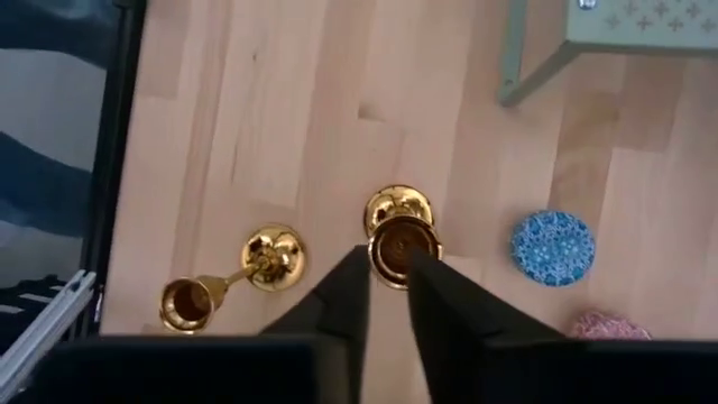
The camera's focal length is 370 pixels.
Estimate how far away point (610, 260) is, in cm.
33.3
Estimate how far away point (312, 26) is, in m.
0.35
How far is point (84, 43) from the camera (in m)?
0.38
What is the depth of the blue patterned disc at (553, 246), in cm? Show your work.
True size ~ 6.1 cm
Edge pixels: (553, 211), (553, 285)
Apparent size = 285 - 211 = 74 px
Depth = focal length * true size / apparent size = 370 * 6.1 / 74 = 30.5 cm
